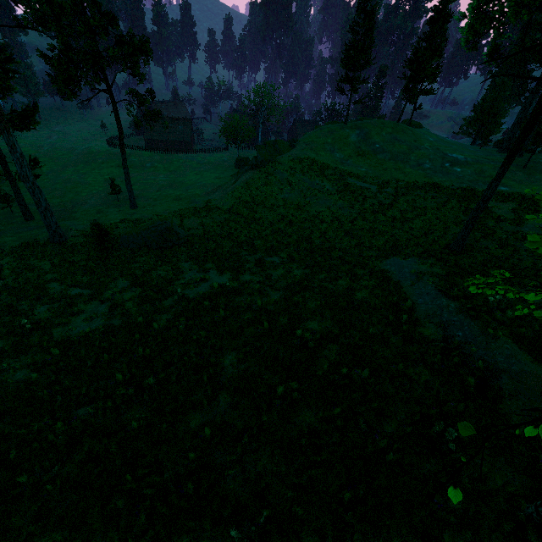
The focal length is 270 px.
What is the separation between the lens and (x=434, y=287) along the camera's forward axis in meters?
13.8

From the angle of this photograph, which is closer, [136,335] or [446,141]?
[136,335]

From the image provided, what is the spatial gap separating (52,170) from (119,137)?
1269 inches

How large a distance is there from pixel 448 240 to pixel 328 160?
22.3 meters

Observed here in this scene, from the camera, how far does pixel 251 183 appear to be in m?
35.2

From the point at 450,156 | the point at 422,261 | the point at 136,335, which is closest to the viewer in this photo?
the point at 136,335

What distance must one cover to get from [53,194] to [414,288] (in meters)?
54.8

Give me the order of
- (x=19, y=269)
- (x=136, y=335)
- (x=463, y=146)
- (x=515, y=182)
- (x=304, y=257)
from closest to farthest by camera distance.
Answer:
(x=136, y=335) → (x=304, y=257) → (x=19, y=269) → (x=515, y=182) → (x=463, y=146)

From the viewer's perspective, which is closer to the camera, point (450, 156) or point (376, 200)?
point (376, 200)

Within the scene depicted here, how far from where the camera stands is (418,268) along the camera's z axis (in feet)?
55.1

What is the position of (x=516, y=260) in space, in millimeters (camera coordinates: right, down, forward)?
(15931, -688, 17609)

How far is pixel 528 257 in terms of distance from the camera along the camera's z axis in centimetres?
1777

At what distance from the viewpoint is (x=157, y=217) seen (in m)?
34.7

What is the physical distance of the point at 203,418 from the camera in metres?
7.27

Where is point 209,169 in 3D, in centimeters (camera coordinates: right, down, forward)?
(-1363, -2246, 6016)

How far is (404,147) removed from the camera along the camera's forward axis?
39688 mm

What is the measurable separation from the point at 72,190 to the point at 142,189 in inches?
442

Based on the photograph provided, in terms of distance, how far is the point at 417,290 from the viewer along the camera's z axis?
1437 cm

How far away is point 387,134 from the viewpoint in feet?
135

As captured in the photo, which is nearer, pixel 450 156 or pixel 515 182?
pixel 515 182

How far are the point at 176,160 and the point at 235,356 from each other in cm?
6636

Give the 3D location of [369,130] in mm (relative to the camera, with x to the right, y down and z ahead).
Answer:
(15074, -21415, 41406)

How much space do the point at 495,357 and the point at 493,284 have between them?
24.9 feet
